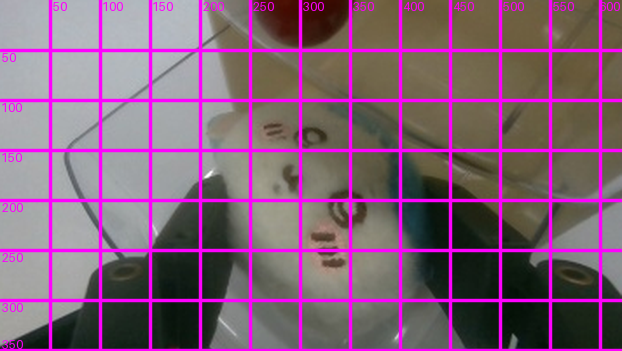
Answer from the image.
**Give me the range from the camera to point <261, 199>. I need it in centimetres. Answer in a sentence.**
I'd estimate 7.5cm.

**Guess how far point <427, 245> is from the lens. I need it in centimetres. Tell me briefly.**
About 8.3cm from the camera.

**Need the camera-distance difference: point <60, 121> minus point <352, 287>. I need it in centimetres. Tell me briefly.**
Around 14.7cm deeper.

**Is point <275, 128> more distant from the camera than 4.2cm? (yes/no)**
Yes.

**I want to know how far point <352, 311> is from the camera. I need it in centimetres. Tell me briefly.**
Roughly 7.2cm from the viewpoint.

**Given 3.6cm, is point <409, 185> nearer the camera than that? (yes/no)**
No.

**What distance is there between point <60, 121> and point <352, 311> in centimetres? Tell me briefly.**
Roughly 22.3cm in a straight line.

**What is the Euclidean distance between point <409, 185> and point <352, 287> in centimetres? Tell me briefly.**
Estimated: 2.5cm.

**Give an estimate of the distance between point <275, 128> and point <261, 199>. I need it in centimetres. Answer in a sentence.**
That's roughly 1.7cm.

